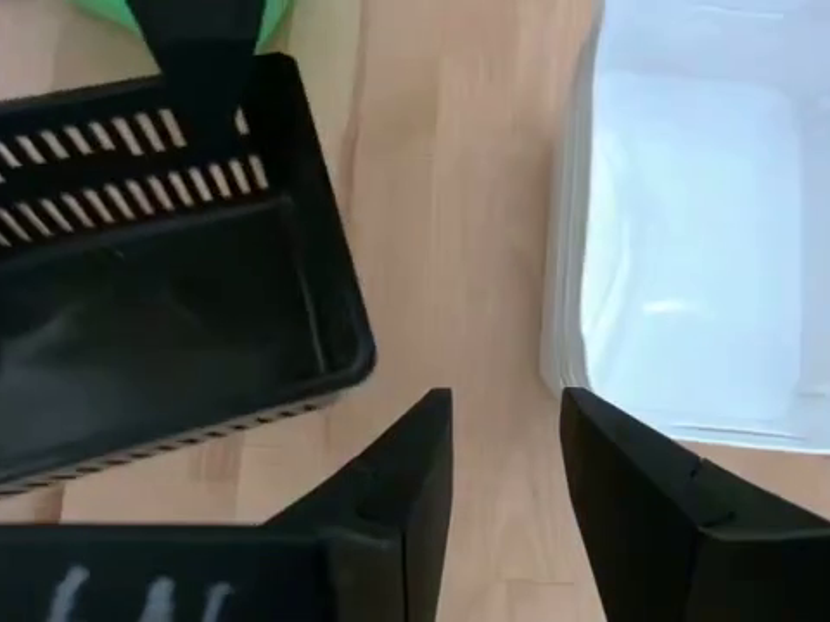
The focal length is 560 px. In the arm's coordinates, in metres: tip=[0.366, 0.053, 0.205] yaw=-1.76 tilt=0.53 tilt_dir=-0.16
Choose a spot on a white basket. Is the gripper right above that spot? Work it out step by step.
White basket: pixel (751, 291)
Spot straight below the gripper: (476, 413)
Gap right in the picture ≈ 0.153 m
Gap up in the picture ≈ 0.066 m
Picture right, in the arm's axes = (cos(yaw), sin(yaw)) = (cos(-1.76), sin(-1.76)) = (-0.188, -0.982)
Picture up, in the arm's axes = (-sin(yaw), cos(yaw)) = (0.982, -0.188)
Move = gap right × picture right + gap up × picture up = 0.153 × (-0.188, -0.982) + 0.066 × (0.982, -0.188) = (0.036, -0.163) m
New position = tip + move = (0.366, 0.053) + (0.036, -0.163) = (0.402, -0.110) m
Length of the move = √(0.036² + (-0.163)²) = 0.167 m
Lined up (within 0.02 m)? 0.167 ≥ 0.02, so no
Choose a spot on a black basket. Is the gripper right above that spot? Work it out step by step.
Black basket: pixel (132, 310)
Spot straight below the gripper: (476, 413)
Gap right in the picture ≈ -0.127 m
Gap up in the picture ≈ 0.037 m
Picture right, in the arm's axes = (cos(yaw), sin(yaw)) = (cos(-1.76), sin(-1.76)) = (-0.188, -0.982)
Picture up, in the arm's axes = (-sin(yaw), cos(yaw)) = (0.982, -0.188)
Move = gap right × picture right + gap up × picture up = -0.127 × (-0.188, -0.982) + 0.037 × (0.982, -0.188) = (0.060, 0.118) m
New position = tip + move = (0.366, 0.053) + (0.060, 0.118) = (0.426, 0.171) m
Length of the move = √(0.060² + 0.118²) = 0.132 m
Lined up (within 0.02 m)? 0.132 ≥ 0.02, so no
